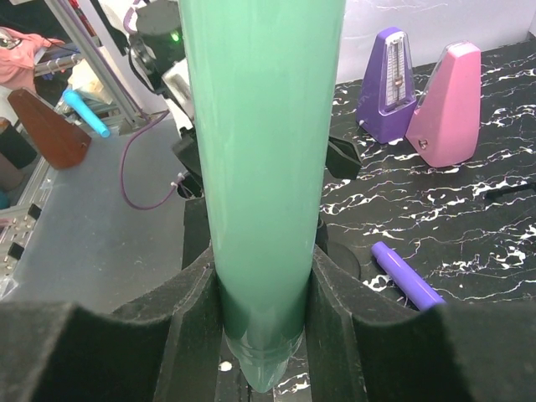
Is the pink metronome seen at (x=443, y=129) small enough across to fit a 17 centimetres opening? yes
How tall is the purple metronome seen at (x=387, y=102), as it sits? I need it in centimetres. ~19.9 centimetres
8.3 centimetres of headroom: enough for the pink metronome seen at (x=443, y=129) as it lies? no
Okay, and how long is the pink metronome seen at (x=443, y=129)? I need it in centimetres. ~20.5 centimetres
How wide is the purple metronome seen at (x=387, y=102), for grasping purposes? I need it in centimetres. ~10.0 centimetres
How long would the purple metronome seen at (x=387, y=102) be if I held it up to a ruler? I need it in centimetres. ~20.6 centimetres
